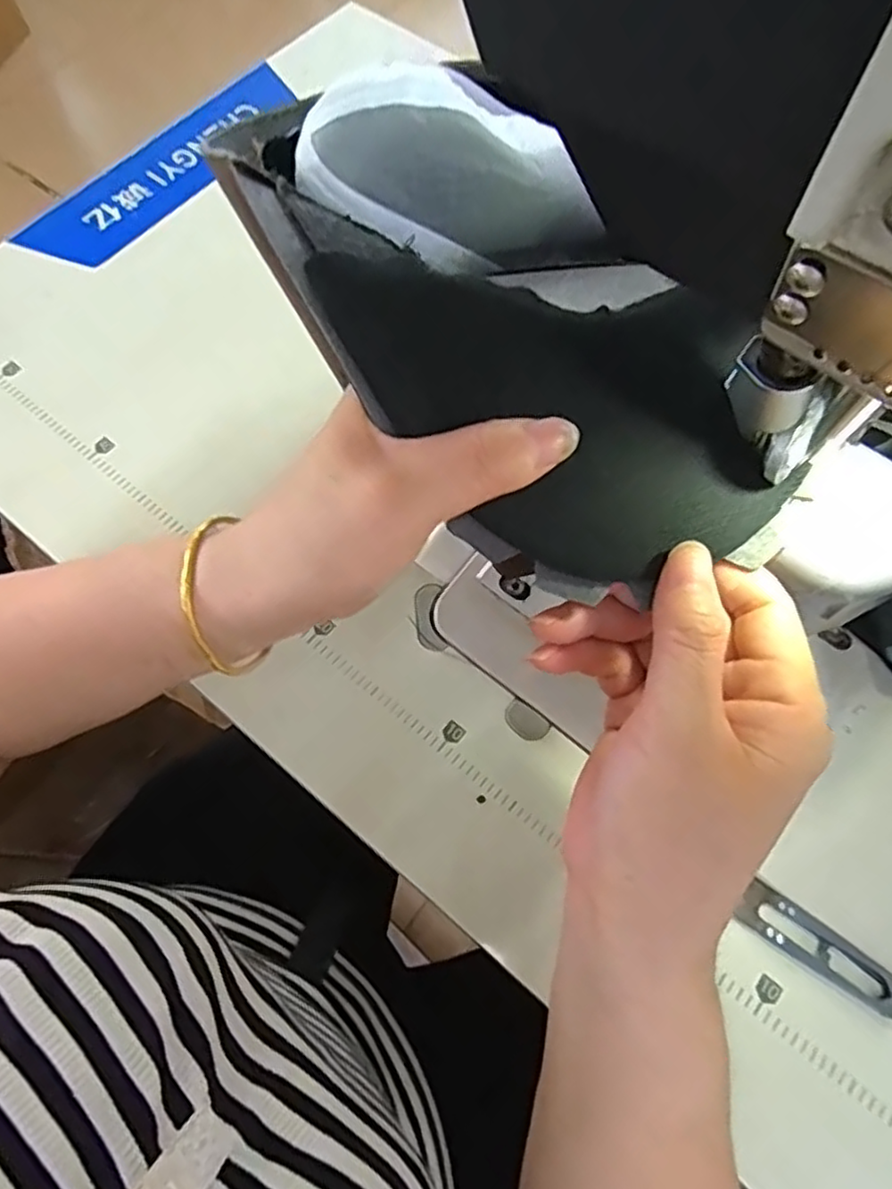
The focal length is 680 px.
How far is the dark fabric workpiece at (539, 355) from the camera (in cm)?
23.0
